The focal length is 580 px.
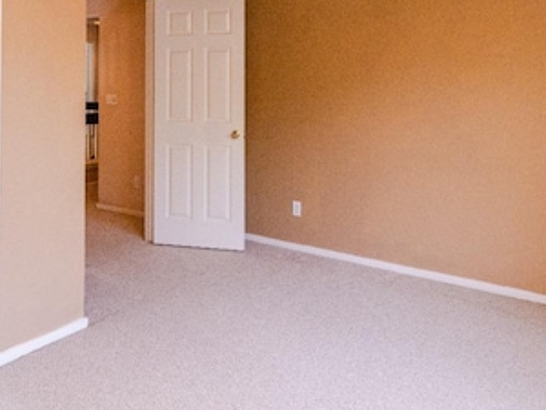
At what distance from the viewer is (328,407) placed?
271cm

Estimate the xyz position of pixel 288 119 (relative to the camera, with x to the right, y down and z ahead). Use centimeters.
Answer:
(13, -76, 500)

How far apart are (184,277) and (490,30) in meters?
2.81

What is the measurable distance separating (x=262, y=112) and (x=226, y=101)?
1.34ft

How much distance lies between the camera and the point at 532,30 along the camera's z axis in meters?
3.73

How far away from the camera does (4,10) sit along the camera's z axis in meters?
2.82

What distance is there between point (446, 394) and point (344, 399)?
18.9 inches

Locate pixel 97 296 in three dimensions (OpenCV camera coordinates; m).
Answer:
(-1.20, 0.60, 3.99)

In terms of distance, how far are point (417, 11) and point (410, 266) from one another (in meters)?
1.92

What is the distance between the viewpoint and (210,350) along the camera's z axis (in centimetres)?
323

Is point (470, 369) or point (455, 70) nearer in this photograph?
point (470, 369)

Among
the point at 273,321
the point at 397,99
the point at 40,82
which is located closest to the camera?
the point at 40,82

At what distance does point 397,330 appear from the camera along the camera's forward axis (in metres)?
3.53

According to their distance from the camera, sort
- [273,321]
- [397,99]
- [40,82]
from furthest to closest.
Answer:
[397,99], [273,321], [40,82]

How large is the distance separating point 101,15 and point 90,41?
89.7 inches

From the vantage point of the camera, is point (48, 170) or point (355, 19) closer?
point (48, 170)

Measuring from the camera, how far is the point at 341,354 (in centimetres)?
322

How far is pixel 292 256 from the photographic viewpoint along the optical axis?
4969mm

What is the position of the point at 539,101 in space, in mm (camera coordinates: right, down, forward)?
(1745, -691, 3783)

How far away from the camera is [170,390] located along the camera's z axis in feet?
9.24

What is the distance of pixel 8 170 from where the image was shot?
298 centimetres

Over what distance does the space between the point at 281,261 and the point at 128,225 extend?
2.00 meters

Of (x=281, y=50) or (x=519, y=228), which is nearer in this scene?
(x=519, y=228)
